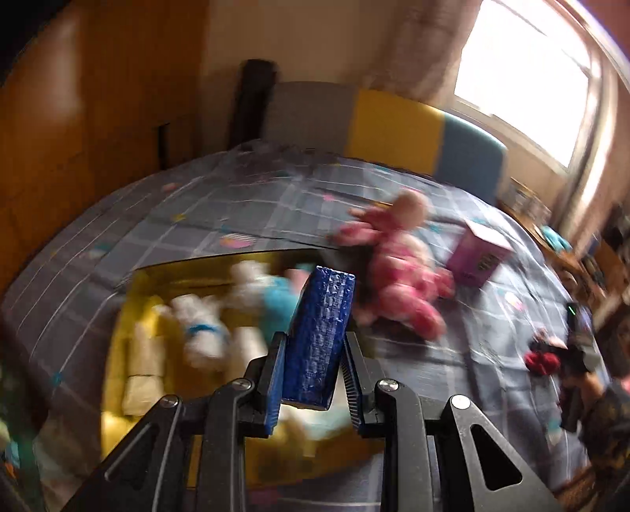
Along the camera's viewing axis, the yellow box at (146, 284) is 293 mm out.
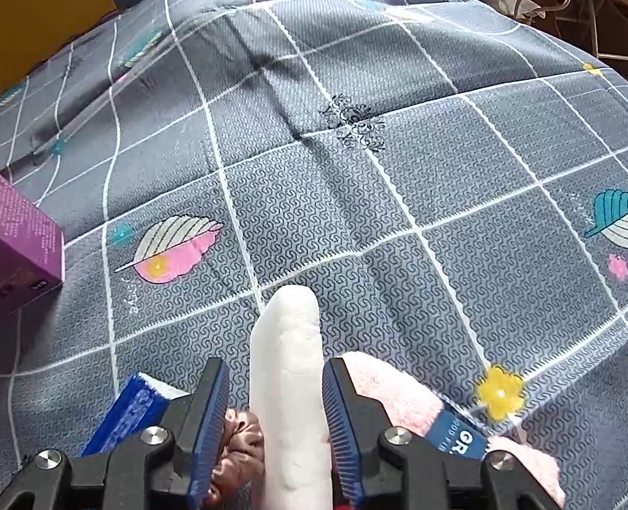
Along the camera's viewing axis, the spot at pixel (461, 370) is 164 mm out.
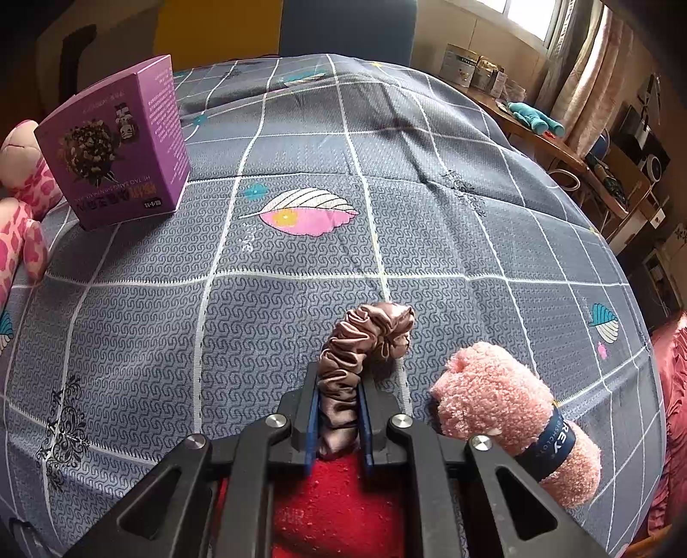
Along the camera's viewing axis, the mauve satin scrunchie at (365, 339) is 105 mm out.
